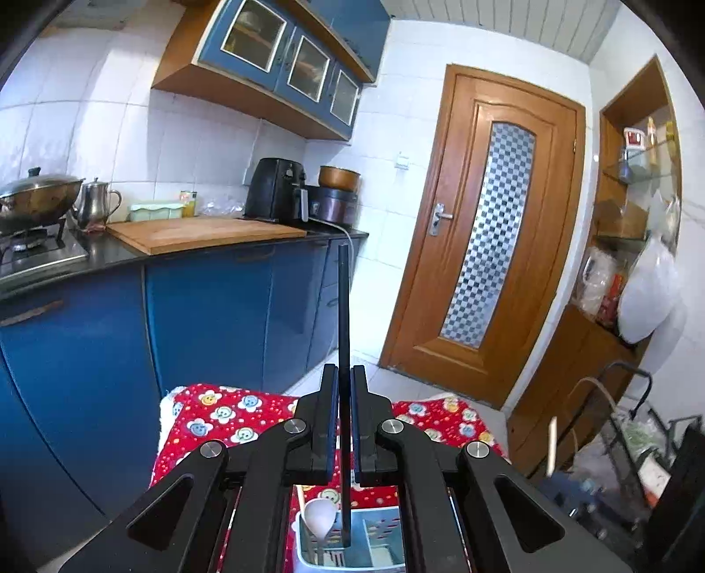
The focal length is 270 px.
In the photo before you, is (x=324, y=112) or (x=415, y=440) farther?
(x=324, y=112)

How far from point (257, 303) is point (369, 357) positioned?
1034 mm

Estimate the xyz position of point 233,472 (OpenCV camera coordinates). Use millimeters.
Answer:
(-32, 48, 61)

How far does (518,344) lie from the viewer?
132.0cm

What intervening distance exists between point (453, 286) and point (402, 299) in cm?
30.6

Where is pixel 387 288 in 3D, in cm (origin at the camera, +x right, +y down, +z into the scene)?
(23.9, -8.0, 158.0)

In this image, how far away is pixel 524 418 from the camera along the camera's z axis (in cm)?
110.7

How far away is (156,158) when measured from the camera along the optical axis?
741mm

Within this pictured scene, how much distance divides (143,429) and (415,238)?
1472 millimetres

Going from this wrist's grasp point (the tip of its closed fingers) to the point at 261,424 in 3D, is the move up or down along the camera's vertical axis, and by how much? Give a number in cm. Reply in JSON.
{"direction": "down", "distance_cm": 16.4}

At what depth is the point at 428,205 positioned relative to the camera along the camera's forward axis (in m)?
1.355

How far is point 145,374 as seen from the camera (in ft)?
1.707

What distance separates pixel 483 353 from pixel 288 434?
159.9 centimetres

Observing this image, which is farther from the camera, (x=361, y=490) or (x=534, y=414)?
(x=534, y=414)

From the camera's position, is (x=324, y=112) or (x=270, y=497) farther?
(x=324, y=112)

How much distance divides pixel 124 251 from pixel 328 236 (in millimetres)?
829

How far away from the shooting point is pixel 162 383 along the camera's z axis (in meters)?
0.575

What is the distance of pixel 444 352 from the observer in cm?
152.2

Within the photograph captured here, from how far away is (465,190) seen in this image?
1254 millimetres

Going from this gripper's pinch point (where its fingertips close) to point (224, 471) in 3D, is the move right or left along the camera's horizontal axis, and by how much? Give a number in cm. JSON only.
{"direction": "left", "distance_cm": 3.4}

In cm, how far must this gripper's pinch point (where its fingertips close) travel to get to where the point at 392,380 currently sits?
156.7

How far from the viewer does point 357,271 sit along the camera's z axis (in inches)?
64.04

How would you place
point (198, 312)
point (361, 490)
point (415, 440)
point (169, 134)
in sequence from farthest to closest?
point (169, 134)
point (198, 312)
point (361, 490)
point (415, 440)

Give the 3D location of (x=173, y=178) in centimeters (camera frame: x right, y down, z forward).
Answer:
(-69.9, -49.8, 85.3)

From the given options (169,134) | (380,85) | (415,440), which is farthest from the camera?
(380,85)

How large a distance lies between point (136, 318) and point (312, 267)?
769 mm

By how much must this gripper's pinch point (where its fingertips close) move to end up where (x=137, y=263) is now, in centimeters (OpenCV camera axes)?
(-43.1, -11.4, 30.5)
